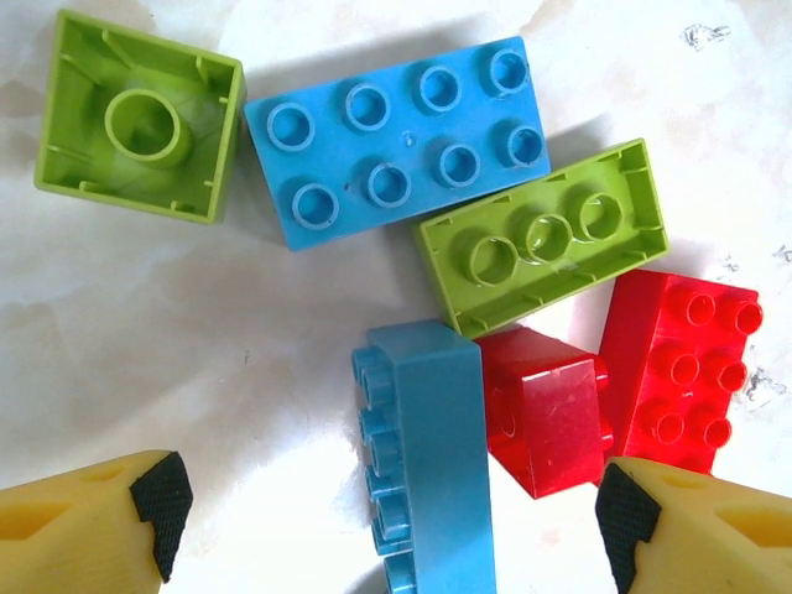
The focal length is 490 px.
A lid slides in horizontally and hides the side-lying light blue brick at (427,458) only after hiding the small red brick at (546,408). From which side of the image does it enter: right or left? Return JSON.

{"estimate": "right"}

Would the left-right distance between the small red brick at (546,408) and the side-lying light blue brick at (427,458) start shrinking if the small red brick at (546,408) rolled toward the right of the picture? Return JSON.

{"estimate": "no"}

